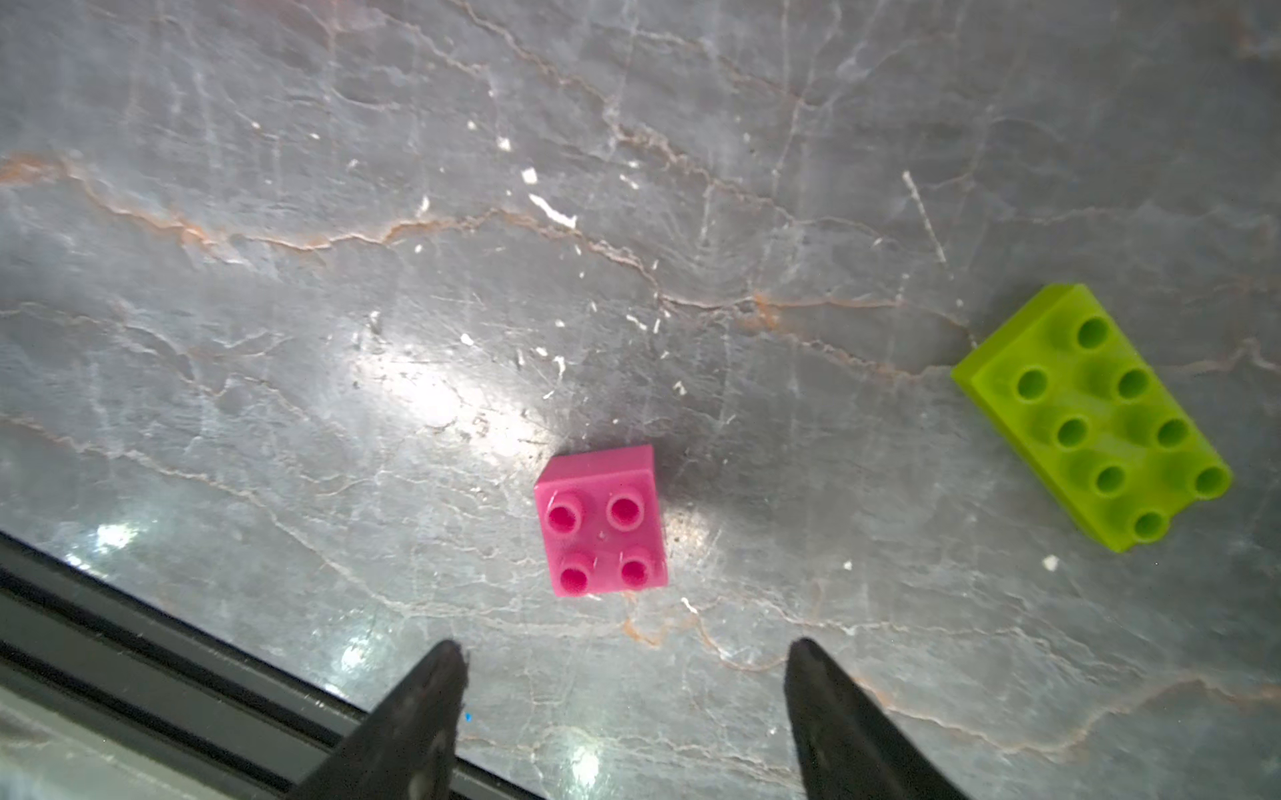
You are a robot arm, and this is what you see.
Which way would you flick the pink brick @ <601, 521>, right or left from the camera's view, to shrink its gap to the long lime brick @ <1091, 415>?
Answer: right
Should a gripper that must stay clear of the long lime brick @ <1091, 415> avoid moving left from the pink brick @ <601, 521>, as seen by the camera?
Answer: no
